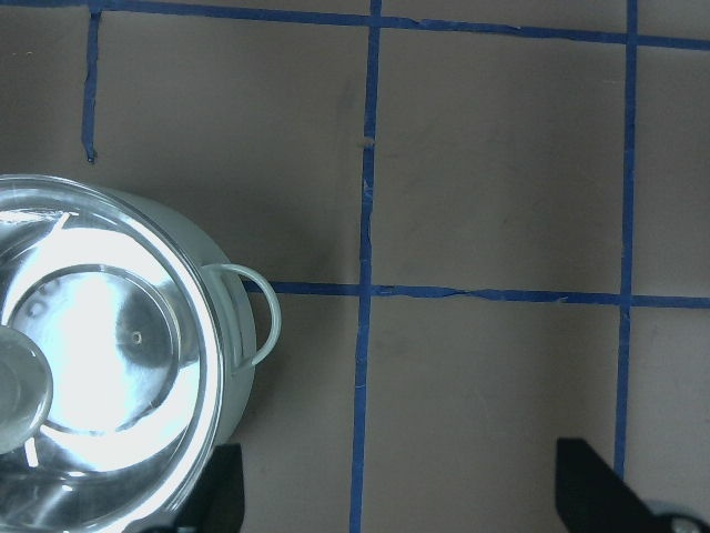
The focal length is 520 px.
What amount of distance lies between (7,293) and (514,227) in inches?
16.33

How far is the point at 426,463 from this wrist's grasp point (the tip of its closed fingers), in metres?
0.316

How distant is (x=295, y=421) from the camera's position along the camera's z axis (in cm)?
44.5

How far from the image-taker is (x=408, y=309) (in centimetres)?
45.2

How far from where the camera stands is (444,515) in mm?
450

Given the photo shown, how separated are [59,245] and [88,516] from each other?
193 mm

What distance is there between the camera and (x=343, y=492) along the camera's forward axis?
0.446 metres

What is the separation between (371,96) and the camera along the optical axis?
45.3 centimetres

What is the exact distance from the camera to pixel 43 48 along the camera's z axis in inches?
17.27

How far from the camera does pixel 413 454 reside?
45.0 centimetres

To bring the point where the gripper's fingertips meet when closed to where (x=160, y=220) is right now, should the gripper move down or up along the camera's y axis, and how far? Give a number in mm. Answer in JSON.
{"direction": "up", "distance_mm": 87}

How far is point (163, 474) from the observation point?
0.326 metres

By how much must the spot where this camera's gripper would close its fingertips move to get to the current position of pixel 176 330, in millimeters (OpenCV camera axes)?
(-152, -8, 242)

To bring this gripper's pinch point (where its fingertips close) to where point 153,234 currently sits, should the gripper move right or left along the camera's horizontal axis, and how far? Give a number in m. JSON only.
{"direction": "left", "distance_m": 0.136}

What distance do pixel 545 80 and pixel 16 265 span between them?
0.462 metres

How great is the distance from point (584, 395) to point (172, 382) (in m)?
0.351

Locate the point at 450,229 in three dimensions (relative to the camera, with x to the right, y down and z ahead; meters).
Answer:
(0.082, -0.033, 0.454)

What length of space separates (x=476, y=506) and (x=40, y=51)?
54.5 cm

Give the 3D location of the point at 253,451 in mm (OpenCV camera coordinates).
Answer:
(-89, 159, 443)

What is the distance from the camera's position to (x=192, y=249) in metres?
0.335

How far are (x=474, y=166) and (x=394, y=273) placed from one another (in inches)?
4.67

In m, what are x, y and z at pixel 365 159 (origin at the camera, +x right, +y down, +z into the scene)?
(0.007, -0.094, 0.452)
